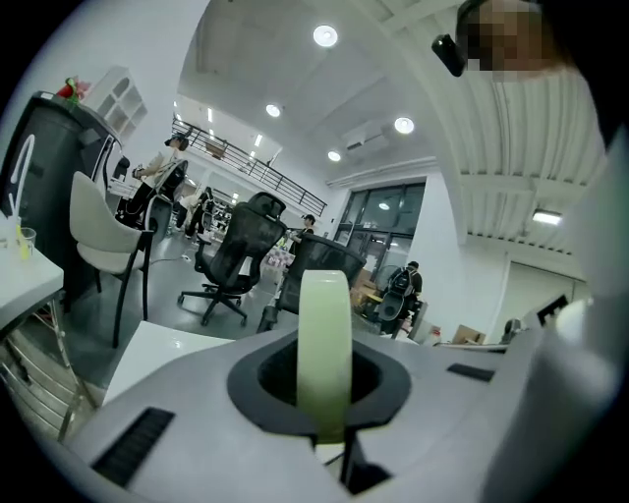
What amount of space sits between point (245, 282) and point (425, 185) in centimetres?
587.6

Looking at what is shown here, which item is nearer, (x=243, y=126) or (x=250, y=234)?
(x=250, y=234)

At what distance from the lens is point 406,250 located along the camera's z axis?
4012 mm

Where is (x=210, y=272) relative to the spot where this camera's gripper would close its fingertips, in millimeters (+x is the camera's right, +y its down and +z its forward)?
(-755, 102, 858)

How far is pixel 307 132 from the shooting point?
5110 millimetres

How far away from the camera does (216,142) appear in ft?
14.59

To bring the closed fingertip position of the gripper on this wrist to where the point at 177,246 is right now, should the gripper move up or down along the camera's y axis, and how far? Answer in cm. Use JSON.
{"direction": "up", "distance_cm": 16.3}

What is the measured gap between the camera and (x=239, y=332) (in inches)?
43.52

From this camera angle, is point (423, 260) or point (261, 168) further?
point (261, 168)

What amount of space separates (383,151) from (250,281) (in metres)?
6.11

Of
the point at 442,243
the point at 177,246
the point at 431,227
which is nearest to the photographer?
the point at 177,246

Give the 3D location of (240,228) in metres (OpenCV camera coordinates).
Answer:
(-0.532, -0.172, 1.032)

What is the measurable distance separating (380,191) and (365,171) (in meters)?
1.04

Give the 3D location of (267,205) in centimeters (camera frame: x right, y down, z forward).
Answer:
(-34.6, -35.9, 110.6)

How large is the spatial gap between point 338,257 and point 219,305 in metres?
1.30

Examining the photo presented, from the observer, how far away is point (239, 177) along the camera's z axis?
5.08m

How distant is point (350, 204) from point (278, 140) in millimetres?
4408

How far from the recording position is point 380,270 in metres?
4.38

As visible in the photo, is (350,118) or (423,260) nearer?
(423,260)

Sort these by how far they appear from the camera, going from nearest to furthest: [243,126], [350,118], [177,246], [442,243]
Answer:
[177,246] < [442,243] < [350,118] < [243,126]

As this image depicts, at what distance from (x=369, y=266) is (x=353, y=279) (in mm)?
4104

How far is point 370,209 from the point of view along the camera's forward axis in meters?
5.72

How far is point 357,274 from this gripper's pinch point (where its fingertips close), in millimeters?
1008

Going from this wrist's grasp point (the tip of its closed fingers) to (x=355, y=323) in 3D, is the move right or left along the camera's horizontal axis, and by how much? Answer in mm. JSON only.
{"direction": "right", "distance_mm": 839}

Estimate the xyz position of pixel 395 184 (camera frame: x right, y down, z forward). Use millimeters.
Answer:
(3163, -2562, 4912)

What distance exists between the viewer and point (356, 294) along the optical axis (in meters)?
3.79

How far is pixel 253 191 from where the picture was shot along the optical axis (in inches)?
214.33
